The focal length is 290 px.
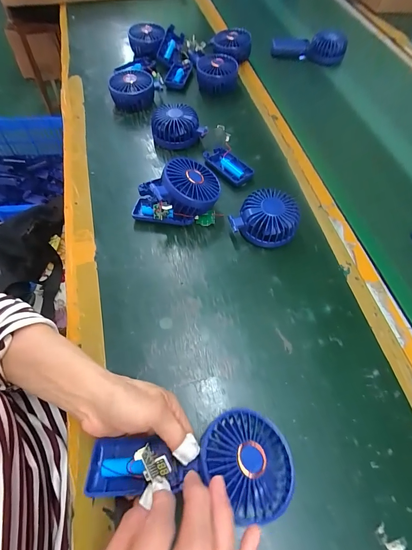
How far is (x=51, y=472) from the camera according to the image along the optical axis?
1.041 feet

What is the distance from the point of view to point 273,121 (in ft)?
1.918

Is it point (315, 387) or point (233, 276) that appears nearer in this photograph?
point (315, 387)

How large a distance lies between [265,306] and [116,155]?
0.384 meters

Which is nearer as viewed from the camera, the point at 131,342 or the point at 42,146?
the point at 131,342

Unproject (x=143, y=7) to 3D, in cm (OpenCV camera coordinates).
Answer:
(-19.6, -83.2, 89.6)

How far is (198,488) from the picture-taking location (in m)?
0.192

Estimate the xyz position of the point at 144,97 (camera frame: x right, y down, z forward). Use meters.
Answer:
(-0.125, -0.360, 0.584)

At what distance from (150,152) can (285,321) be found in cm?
38.0

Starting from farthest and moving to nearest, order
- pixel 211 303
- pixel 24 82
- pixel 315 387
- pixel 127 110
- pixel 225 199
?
1. pixel 24 82
2. pixel 127 110
3. pixel 225 199
4. pixel 211 303
5. pixel 315 387

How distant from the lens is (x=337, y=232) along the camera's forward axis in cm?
45.2

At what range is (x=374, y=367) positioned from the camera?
35.0 centimetres

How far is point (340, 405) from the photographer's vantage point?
32.8 cm

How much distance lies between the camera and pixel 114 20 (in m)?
0.823

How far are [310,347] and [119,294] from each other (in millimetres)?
257

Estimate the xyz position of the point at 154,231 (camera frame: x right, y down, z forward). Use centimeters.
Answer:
(-8.1, -6.9, 45.4)

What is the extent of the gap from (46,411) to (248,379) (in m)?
0.255

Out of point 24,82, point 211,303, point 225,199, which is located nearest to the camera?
point 211,303

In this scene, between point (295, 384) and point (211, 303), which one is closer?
point (295, 384)

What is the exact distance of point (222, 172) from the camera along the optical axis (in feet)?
1.638

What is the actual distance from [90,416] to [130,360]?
97mm

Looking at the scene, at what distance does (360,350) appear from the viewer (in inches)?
14.15

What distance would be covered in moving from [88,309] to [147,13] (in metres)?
0.997
